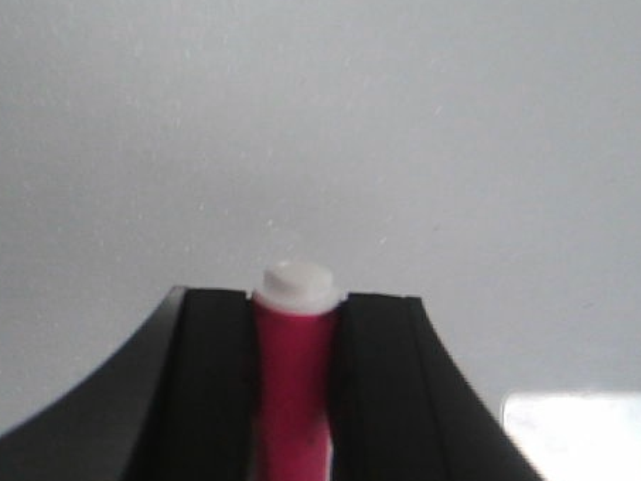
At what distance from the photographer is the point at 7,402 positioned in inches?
6.91

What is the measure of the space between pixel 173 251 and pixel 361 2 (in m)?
0.078

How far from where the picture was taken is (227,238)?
0.573 feet

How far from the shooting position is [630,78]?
0.176 metres

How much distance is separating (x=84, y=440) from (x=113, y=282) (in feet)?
0.338

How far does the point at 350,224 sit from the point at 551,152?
0.054m

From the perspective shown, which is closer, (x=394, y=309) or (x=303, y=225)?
(x=394, y=309)

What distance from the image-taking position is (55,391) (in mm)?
176

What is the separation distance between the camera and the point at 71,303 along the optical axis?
17.4 centimetres

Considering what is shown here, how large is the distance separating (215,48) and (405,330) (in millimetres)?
95

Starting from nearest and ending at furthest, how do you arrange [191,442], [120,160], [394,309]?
[191,442] → [394,309] → [120,160]

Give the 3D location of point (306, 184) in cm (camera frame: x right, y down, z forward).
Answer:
(-0.4, -1.4, 17.4)

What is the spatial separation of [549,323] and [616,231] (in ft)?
0.094

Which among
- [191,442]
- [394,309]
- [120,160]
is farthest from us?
[120,160]

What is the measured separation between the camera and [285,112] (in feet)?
0.564

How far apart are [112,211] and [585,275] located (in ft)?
0.395

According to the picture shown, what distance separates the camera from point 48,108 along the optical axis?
168mm

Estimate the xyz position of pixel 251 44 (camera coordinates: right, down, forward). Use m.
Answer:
(-0.017, -0.049, 0.169)

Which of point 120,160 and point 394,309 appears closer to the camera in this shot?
point 394,309

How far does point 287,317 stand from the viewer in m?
0.108

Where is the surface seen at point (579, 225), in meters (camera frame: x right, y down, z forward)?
(0.066, -0.004, 0.179)

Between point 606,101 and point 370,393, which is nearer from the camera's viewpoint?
point 370,393

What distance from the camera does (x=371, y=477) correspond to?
0.075m
